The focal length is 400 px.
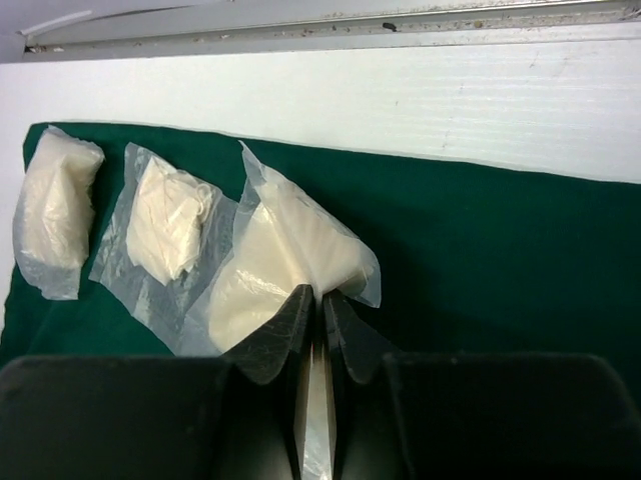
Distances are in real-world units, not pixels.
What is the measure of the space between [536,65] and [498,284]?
3.16 inches

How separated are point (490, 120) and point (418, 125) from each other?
0.092 ft

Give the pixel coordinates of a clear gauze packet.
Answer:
(262, 268)

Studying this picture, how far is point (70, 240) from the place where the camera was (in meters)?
0.278

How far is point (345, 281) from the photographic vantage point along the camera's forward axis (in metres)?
0.136

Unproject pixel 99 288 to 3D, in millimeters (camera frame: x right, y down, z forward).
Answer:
(-155, 35, 277)

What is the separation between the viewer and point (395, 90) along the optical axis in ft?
0.560

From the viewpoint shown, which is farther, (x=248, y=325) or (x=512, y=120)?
(x=248, y=325)

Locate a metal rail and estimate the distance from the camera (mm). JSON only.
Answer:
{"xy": [331, 25], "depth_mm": 219}

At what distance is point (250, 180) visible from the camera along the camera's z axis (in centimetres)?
16.3

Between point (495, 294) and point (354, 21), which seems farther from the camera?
point (354, 21)

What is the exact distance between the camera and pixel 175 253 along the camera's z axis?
0.748 feet

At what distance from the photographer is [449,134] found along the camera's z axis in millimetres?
155

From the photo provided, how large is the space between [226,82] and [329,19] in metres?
0.068

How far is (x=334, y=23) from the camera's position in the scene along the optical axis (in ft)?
0.713

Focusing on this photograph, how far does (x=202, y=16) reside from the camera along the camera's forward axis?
283 mm

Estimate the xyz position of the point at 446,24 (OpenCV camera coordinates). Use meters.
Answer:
(0.058, -0.098, 0.178)

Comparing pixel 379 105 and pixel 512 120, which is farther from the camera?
pixel 379 105

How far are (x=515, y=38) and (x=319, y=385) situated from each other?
6.29 inches
